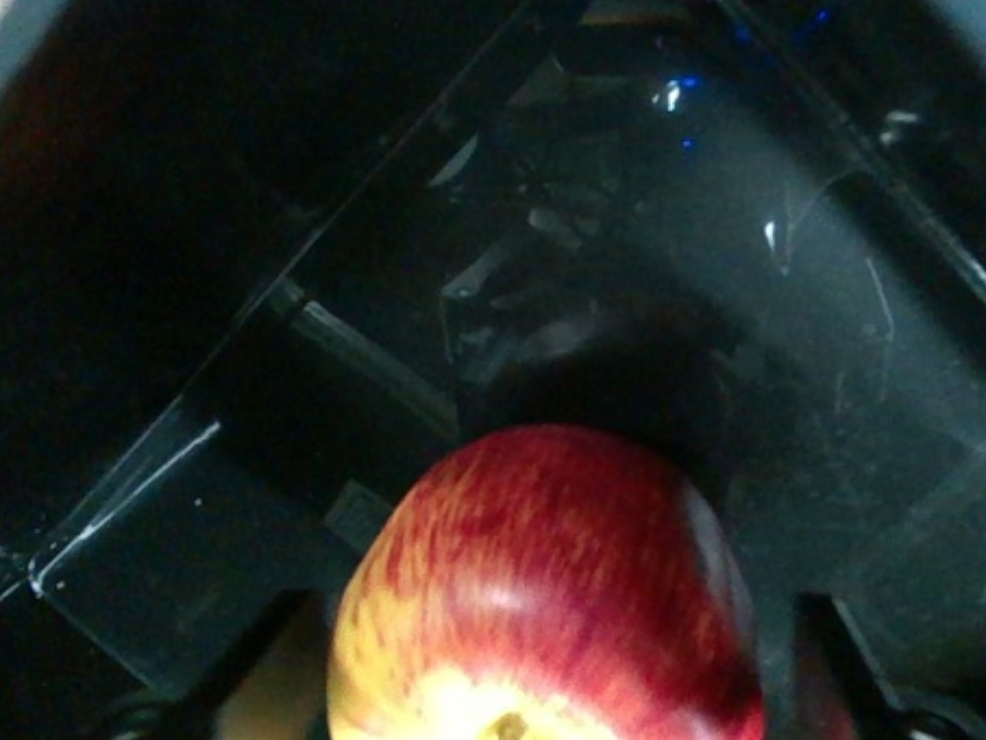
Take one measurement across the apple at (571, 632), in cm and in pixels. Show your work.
Physical size ≈ 6.6 cm
Edges: (334, 632), (752, 632)
Size in the image = 752 − 334 = 418 px
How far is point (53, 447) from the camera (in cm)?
20.0
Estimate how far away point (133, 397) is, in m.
0.193
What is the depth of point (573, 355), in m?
0.175
